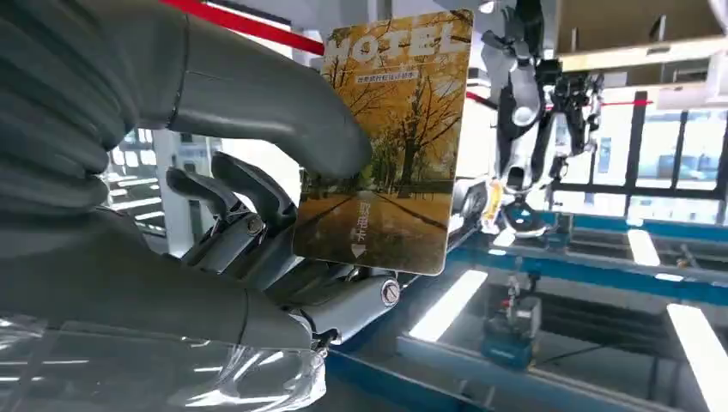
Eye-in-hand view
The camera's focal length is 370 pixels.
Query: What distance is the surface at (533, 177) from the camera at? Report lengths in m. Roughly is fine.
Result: about 1.8 m
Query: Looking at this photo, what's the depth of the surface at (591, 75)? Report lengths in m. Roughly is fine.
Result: about 3.7 m
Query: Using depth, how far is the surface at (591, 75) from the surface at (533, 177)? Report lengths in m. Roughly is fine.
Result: about 2.6 m
